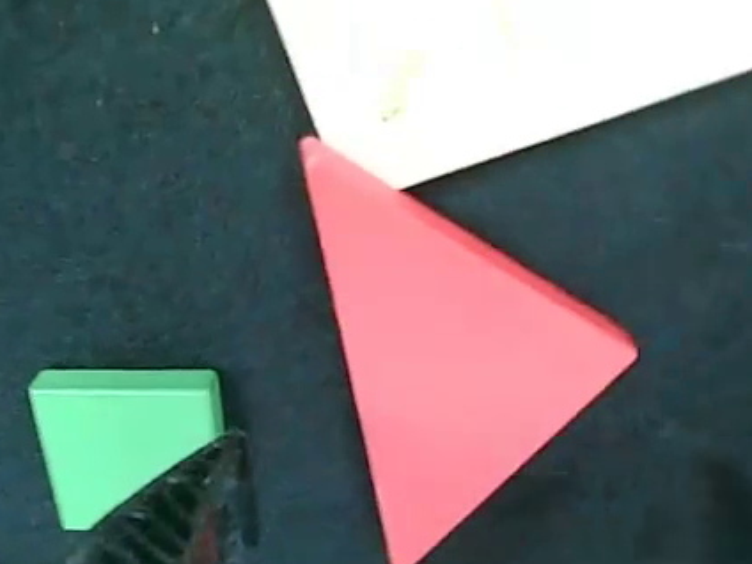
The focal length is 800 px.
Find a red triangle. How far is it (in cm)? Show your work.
Position in the image: (462, 344)
Opposite edges: (345, 358), (588, 305)
Size in pixels = sqrt((588 - 345)^2 + (358 - 305)^2) = 249 px
True size: about 4.4 cm
Distance = focal length * true size / size in pixels = 800 * 4.4 / 249 = 14.1 cm
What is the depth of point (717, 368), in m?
0.149
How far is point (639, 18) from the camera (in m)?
0.120
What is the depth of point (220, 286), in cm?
14.8
